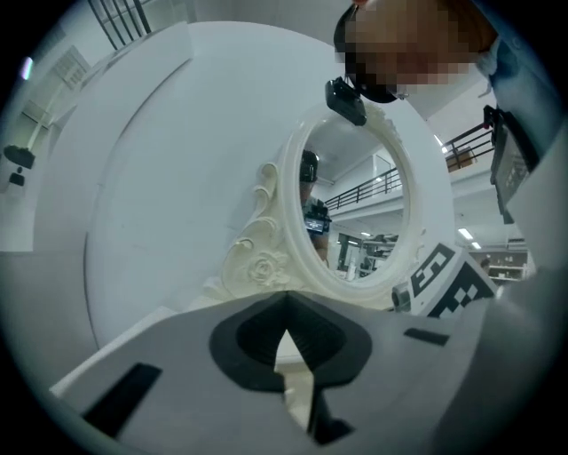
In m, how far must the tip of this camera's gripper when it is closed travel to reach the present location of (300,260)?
0.174

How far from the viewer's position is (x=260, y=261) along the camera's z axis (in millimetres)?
270

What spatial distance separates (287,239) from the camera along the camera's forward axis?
0.282m

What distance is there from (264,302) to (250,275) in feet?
0.617

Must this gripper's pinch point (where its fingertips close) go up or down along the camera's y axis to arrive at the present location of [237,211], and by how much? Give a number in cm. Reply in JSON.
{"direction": "up", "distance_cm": 8.8}

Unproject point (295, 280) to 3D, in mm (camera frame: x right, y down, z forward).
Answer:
(25, 123, 287)

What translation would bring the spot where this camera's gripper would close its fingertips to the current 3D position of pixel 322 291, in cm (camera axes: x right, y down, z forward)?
(7.9, 10.0, 17.4)

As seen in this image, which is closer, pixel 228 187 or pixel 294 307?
pixel 294 307

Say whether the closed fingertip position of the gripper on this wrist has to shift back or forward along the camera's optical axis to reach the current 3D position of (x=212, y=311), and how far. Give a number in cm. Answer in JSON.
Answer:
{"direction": "back", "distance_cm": 4.3}

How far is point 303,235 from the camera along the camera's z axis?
0.953 ft

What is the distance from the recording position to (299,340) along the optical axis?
86 millimetres

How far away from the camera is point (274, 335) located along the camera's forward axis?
3.36 inches

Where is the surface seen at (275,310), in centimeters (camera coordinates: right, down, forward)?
(-0.7, 6.2, 8.7)

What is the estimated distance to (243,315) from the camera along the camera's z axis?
0.067 metres

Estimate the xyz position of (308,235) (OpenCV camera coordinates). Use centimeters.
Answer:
(5.3, 2.2, 29.8)

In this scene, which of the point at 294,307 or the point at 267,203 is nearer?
the point at 294,307

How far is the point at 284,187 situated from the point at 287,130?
7.58 inches

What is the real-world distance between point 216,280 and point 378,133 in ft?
2.372

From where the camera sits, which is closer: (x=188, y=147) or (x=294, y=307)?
(x=294, y=307)

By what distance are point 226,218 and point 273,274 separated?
0.174 meters

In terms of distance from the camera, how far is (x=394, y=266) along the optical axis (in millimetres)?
340

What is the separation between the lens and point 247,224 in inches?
11.41

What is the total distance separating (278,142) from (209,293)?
41.1 cm

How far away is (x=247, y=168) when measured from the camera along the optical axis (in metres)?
0.324

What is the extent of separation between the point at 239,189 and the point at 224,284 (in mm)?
225
